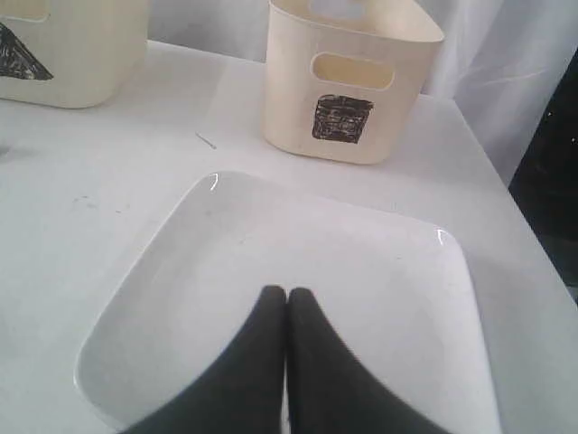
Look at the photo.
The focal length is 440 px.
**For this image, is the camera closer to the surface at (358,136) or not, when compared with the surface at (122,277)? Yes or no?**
No

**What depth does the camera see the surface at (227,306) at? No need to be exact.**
32 cm

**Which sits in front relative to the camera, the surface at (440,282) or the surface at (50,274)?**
The surface at (50,274)

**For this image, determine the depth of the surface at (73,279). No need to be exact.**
32 cm

